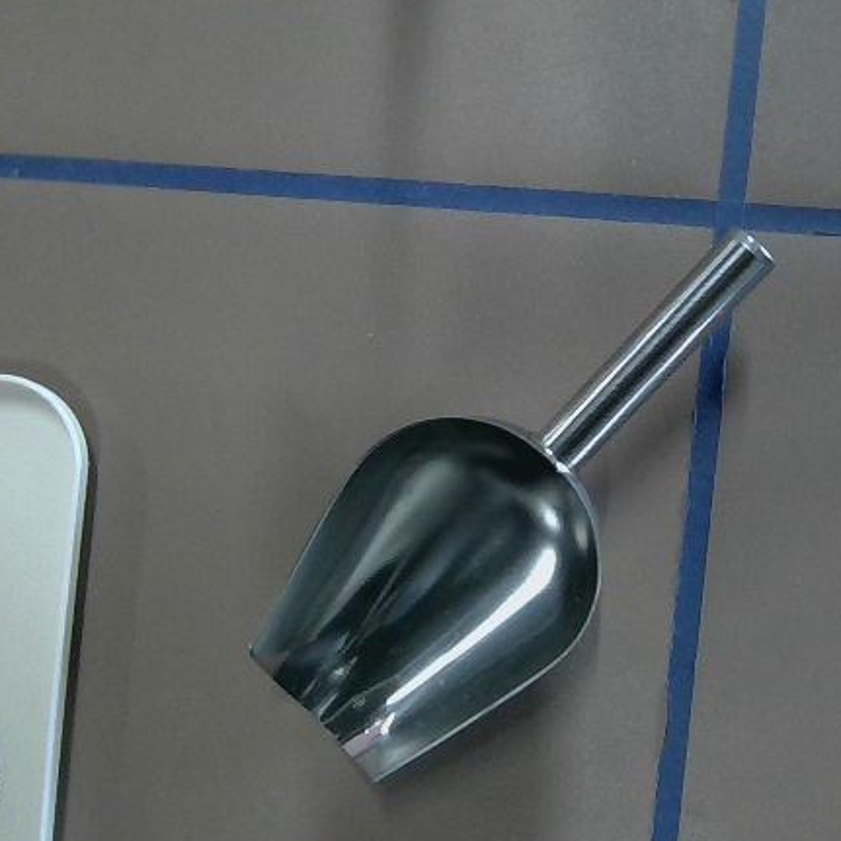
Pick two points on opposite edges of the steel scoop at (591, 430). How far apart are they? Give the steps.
Actual span ≈ 23.3 cm
Edges: (309, 708), (769, 257)
Span in the image = √((769 − 309)² + (708 − 257)²) = 644 px
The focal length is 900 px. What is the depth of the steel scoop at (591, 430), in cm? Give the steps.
Depth = focal length × actual span ÷ span in the image = 900 × 23.3 ÷ 644 = 32.6 cm
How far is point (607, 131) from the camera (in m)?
0.341
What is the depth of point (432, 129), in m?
0.349
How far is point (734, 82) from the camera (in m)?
0.336
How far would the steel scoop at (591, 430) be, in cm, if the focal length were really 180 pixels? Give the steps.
Depth = focal length × actual span ÷ span in the image = 180 × 23.3 ÷ 644 = 6.5 cm
